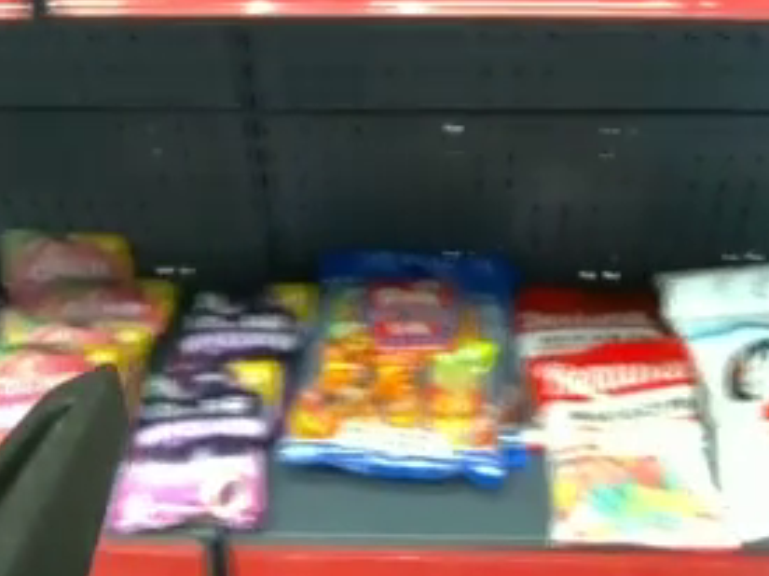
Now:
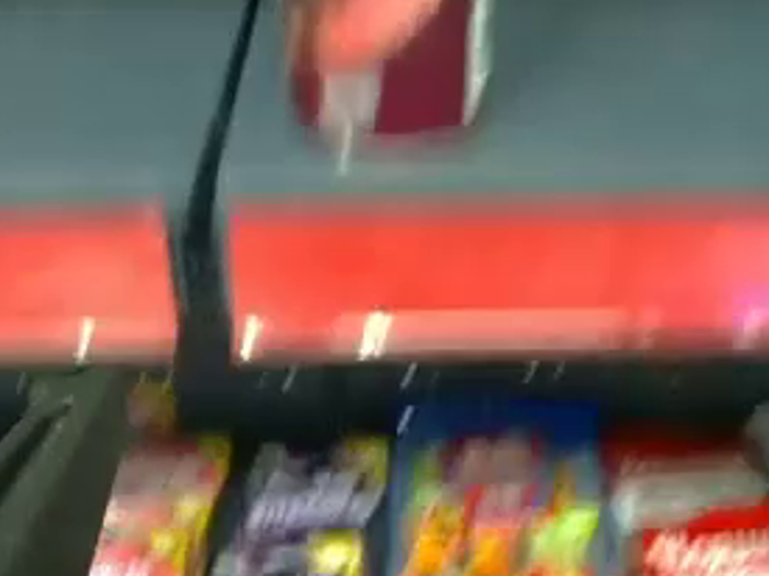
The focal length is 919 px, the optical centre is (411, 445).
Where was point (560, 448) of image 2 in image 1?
[470, 294]
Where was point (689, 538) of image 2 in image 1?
[576, 367]
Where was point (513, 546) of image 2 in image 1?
[413, 371]
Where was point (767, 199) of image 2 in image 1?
out of view
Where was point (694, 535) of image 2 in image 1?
[581, 365]
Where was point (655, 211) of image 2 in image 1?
out of view
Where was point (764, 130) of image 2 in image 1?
out of view
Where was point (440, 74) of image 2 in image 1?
out of view
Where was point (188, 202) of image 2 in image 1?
out of view
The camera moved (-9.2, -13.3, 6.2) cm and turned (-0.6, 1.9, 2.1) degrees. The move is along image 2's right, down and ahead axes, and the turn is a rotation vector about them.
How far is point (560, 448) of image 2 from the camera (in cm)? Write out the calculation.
In image 1: (470, 294)
Lens distortion: small
With the camera's turn undone = (470, 294) rotated by (0.6, -1.9, -2.1) degrees = (434, 283)
Parallax in y = 283 - 448 = -165 px
Pixels from centre = 283 - 445 = -162 px
Depth = (focal length * move down - pixels from centre * move ahead) / parallax = (919 * (-13.3) - (-162) * 6.2) / (-165) = (-12222.7 - (-1004.4)) / (-165) = -11218.3 / (-165) = 68.0 cm
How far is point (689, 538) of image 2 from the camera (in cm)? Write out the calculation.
In image 1: (576, 367)
Lens distortion: small
With the camera's turn undone = (576, 367) rotated by (0.6, -1.9, -2.1) degrees = (542, 352)
Parallax in y = 352 - 538 = -186 px
Pixels from centre = 352 - 445 = -93 px
Depth = (focal length * move down - pixels from centre * move ahead) / parallax = (919 * (-13.3) - (-93) * 6.2) / (-186) = (-12222.7 - (-576.6)) / (-186) = -11646.1 / (-186) = 62.6 cm
